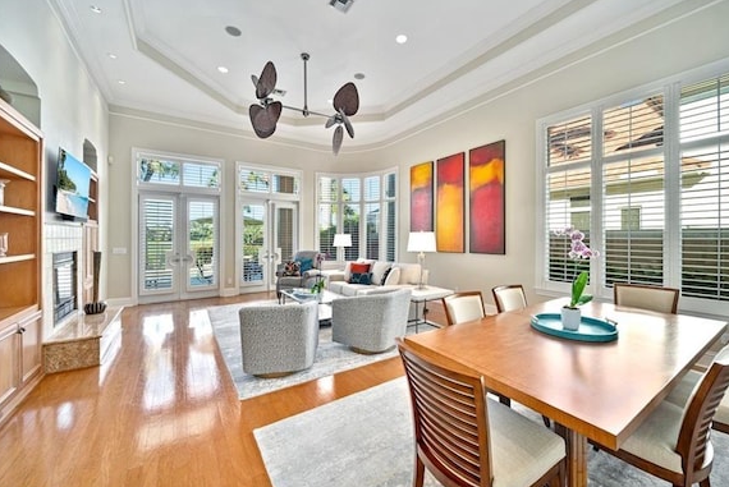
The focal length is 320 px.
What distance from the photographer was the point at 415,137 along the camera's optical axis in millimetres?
6729

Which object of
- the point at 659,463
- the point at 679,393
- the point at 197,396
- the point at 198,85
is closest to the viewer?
the point at 659,463

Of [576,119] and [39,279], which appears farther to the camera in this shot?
[576,119]

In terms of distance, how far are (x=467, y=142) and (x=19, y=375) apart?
20.0ft

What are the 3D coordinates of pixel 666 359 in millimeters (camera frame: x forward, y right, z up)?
(1433, 1415, -542)

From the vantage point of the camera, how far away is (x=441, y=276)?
19.9ft

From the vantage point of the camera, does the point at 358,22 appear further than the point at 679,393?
Yes

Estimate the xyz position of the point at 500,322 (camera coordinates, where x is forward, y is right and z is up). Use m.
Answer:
(2.11, 0.92, -0.53)

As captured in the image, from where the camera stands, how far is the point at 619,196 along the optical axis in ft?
11.9

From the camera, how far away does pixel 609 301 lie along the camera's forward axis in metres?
3.71

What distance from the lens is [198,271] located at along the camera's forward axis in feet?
21.9

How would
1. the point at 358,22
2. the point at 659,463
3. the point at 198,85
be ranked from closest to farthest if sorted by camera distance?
the point at 659,463, the point at 358,22, the point at 198,85

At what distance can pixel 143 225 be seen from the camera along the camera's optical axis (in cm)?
618

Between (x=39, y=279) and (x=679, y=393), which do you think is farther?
(x=39, y=279)

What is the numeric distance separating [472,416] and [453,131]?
18.2 feet

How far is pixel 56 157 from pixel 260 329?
294 centimetres

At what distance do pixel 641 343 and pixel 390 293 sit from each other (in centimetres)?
216

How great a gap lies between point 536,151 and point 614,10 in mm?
1668

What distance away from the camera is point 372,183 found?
7.97 metres

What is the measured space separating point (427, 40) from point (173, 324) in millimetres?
5427

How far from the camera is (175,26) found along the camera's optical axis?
403cm

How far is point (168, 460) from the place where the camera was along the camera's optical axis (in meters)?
1.94

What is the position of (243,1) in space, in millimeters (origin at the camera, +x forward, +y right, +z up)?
(3561, -1343, 2712)
